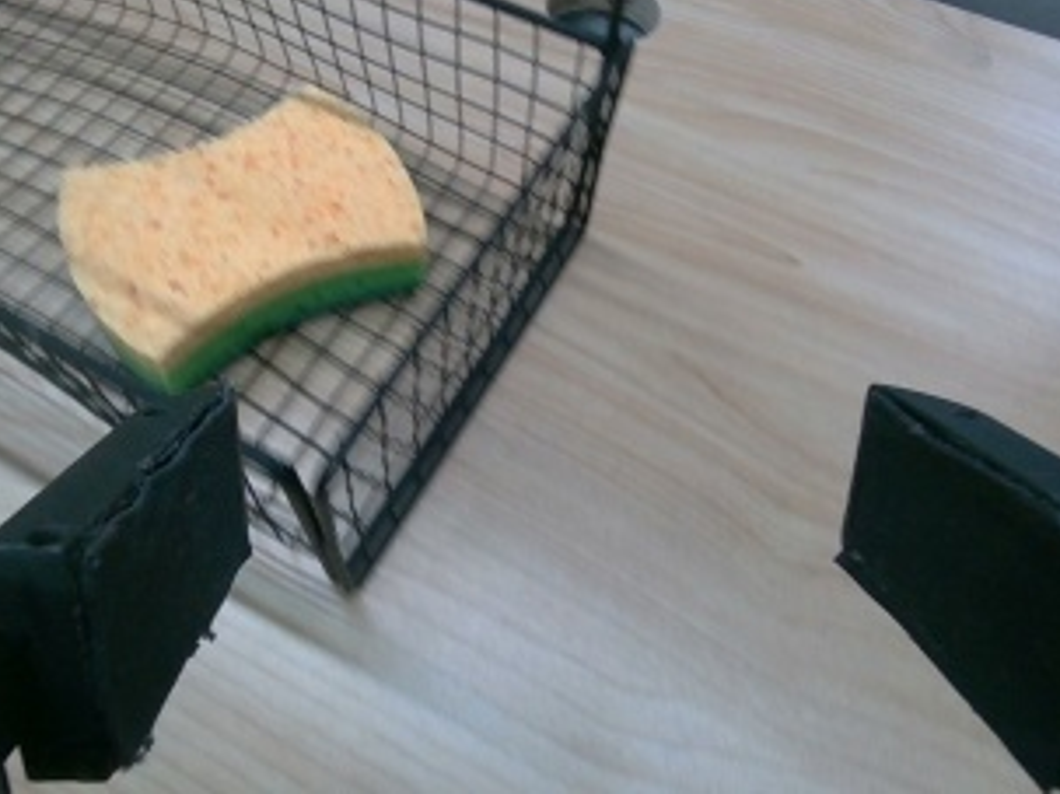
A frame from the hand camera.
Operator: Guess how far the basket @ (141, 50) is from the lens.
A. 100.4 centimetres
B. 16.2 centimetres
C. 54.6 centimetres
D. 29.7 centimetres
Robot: D
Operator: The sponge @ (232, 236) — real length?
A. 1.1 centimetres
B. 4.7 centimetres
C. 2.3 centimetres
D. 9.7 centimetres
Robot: D
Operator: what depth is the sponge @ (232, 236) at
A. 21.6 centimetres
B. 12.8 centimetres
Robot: A
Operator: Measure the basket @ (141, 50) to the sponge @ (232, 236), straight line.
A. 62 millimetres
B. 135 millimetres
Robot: B
